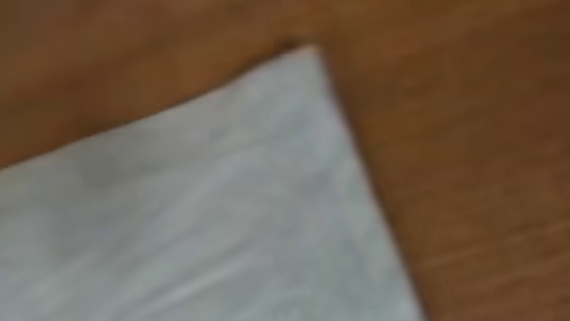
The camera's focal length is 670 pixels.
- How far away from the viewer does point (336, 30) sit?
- approximately 10.5 inches
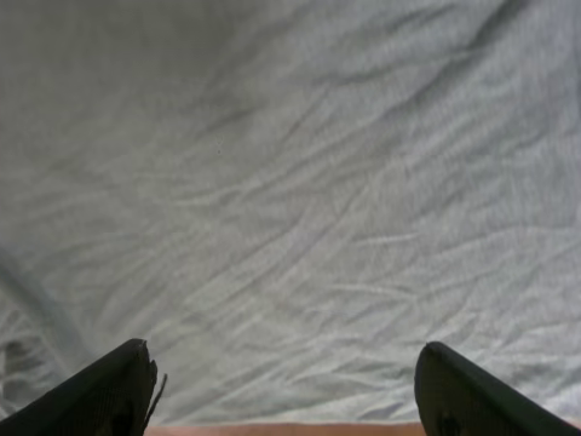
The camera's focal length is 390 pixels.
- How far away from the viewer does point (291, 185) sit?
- approximately 8.6 inches
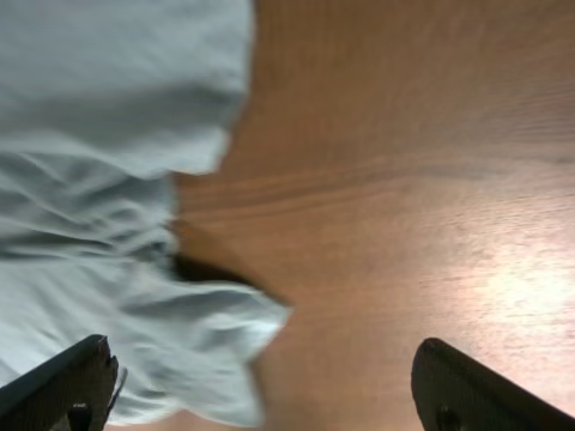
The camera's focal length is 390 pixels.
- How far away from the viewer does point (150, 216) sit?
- approximately 11.4 inches
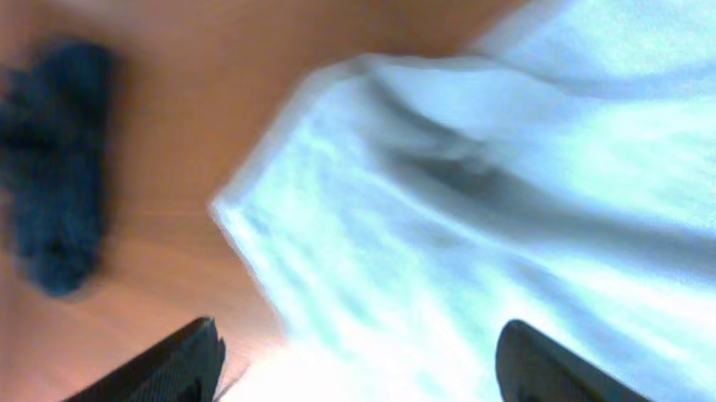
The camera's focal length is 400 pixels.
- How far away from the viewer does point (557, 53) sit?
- approximately 6.0 inches
